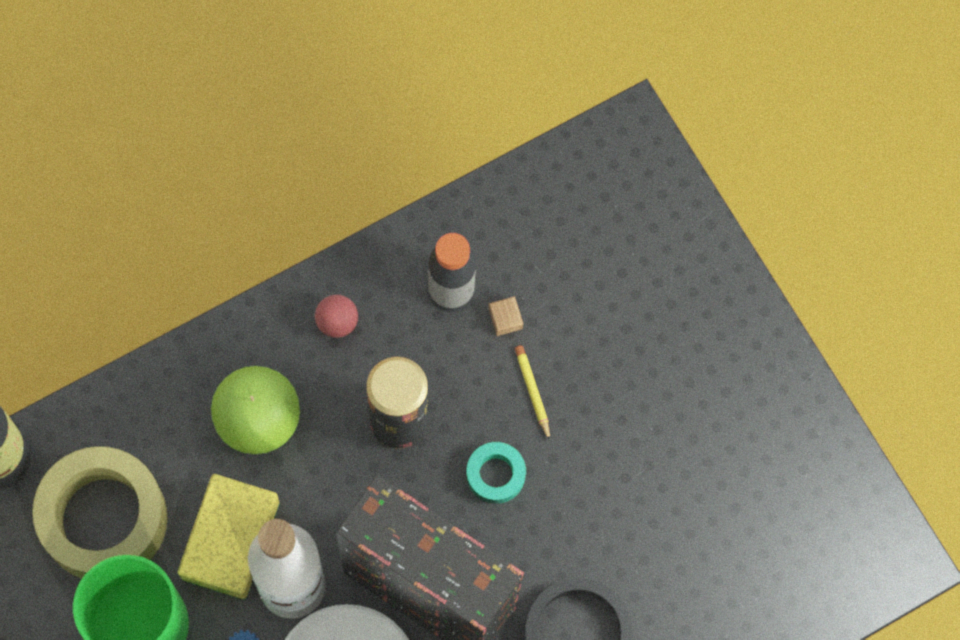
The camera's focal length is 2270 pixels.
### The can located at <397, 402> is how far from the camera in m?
~1.98 m.

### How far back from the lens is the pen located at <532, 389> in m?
~2.12 m.

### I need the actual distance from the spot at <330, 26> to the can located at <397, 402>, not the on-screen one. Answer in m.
~1.06 m.

